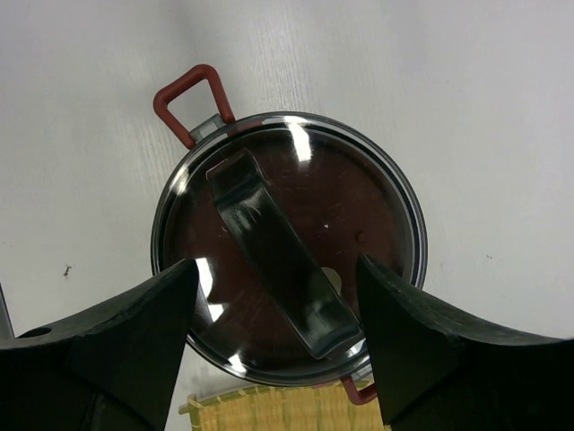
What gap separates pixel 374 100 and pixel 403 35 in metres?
0.068

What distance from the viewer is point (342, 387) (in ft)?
1.182

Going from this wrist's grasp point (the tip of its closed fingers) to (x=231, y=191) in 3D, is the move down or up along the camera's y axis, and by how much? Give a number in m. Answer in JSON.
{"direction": "up", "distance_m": 0.030}

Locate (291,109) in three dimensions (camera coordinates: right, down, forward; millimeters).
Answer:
(3, -107, 351)

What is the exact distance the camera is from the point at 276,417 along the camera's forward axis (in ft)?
1.204

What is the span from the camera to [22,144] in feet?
1.163

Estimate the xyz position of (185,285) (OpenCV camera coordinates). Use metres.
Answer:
(-0.036, 0.023, 0.122)

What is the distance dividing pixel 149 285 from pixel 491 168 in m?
0.353

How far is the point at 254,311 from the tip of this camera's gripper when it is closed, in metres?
0.054

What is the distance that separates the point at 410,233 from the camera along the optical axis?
7.32 inches

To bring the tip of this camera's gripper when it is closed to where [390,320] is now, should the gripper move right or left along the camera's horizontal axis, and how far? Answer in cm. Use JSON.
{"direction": "right", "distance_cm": 3.1}

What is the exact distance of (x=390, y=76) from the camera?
34.8cm

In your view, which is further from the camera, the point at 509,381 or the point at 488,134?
the point at 488,134

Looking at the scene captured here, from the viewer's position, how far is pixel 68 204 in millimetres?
359

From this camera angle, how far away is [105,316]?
0.275 ft

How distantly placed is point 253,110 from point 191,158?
0.626 ft

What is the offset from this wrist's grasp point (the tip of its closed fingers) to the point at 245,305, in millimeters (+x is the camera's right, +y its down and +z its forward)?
(-18, 28, 42)

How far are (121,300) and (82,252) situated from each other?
31.5cm

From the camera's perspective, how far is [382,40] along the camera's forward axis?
34.5 cm

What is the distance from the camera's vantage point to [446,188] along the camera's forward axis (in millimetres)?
355

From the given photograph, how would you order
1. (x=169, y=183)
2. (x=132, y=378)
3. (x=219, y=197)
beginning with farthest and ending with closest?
(x=169, y=183), (x=219, y=197), (x=132, y=378)

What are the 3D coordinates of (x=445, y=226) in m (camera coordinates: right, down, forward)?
(0.158, 0.009, 0.358)

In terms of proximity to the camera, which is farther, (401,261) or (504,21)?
(504,21)

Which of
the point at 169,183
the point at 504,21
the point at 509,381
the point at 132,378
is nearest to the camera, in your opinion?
the point at 509,381

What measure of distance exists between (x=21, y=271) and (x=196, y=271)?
33.2cm

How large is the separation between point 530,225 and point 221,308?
0.329m

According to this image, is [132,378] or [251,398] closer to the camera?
[132,378]
